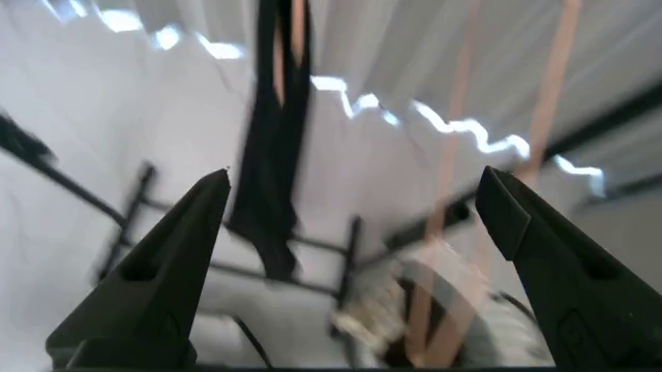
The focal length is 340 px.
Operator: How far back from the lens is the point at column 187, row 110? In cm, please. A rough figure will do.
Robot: 117 cm
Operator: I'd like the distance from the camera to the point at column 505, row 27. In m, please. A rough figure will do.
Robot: 0.89 m
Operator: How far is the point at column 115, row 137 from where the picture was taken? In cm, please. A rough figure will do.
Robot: 109 cm
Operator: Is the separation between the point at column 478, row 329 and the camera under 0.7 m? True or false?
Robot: False
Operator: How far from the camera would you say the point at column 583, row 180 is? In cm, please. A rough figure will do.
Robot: 141 cm
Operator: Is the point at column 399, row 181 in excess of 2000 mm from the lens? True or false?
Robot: False
